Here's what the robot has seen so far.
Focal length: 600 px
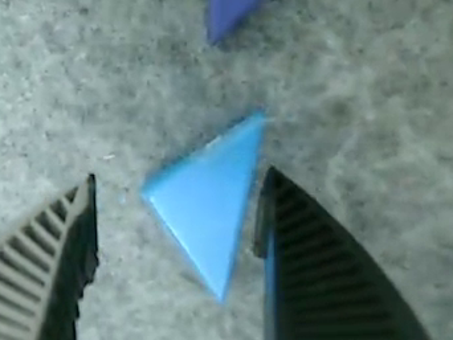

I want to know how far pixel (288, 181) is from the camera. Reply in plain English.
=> Looks like 12.8 cm.
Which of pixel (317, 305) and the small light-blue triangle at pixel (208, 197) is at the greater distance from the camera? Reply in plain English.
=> The small light-blue triangle at pixel (208, 197) is farther.
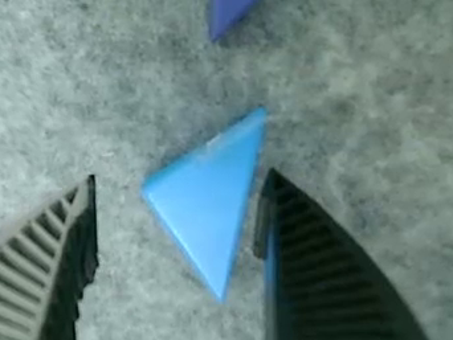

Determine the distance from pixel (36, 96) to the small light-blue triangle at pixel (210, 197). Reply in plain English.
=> Roughly 4.8 cm.
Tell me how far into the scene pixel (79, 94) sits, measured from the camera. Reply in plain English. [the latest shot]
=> Around 13.9 cm.
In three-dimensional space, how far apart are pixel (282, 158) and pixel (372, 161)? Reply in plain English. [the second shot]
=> About 2.2 cm.
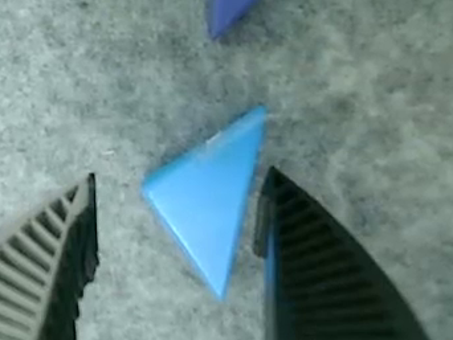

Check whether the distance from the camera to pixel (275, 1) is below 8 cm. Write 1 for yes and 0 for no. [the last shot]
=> 0
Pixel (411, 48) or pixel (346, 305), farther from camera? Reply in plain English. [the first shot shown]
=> That would be pixel (411, 48).
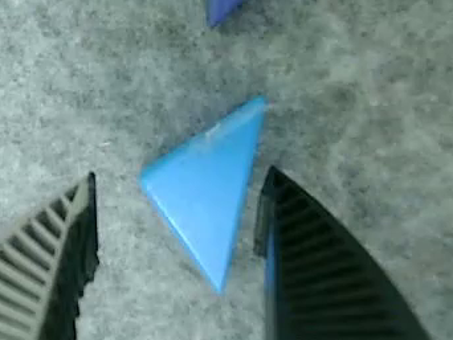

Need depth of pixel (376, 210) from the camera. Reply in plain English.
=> 15.3 cm or so.
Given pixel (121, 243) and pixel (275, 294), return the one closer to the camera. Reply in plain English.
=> pixel (275, 294)
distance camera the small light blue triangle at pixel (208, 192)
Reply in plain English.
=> The camera is 13.9 cm from the small light blue triangle at pixel (208, 192).
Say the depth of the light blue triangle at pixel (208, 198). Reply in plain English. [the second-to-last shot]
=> Maybe 14.1 cm.
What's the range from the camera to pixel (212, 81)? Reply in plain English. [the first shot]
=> Around 14.2 cm.
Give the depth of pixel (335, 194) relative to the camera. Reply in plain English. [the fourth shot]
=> 15.0 cm, roughly.
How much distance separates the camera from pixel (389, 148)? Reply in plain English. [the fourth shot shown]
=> I'd say 14.8 cm.
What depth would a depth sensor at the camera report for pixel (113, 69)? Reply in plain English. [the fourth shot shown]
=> Roughly 13.6 cm.
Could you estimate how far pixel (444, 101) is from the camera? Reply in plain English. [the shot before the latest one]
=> Around 14.8 cm.
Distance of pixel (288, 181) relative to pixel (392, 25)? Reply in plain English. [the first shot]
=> I get 4.7 cm.
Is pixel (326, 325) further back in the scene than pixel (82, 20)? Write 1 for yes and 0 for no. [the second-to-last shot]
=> 0
